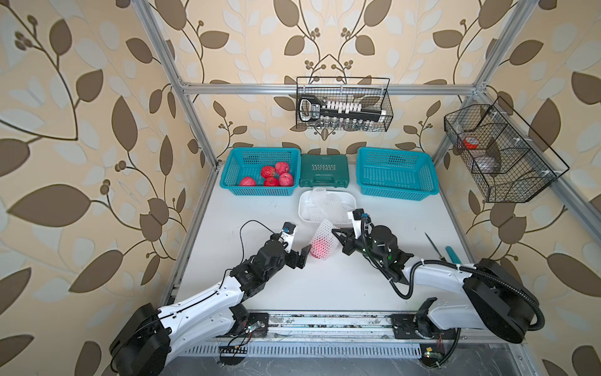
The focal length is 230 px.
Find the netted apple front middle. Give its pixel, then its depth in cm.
(268, 171), 112.0 cm
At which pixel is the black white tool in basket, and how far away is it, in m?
(326, 113), 0.871 m
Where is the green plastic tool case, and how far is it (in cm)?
(316, 170), 114.0 cm
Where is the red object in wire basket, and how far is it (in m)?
(470, 143), 0.822 m
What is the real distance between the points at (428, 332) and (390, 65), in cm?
90.2
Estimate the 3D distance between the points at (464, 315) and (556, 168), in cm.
48.6
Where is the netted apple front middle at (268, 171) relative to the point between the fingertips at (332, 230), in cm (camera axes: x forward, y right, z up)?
29.9, -28.3, 22.6
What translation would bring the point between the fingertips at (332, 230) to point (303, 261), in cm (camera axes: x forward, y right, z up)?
-8.8, -10.0, -8.2
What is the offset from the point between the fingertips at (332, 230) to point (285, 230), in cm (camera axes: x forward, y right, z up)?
-12.2, -15.3, 2.3
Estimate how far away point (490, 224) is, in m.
0.883
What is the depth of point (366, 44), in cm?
82.3
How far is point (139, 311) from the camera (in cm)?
44.4
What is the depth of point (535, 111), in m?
0.701
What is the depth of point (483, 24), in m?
0.779
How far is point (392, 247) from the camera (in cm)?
64.8
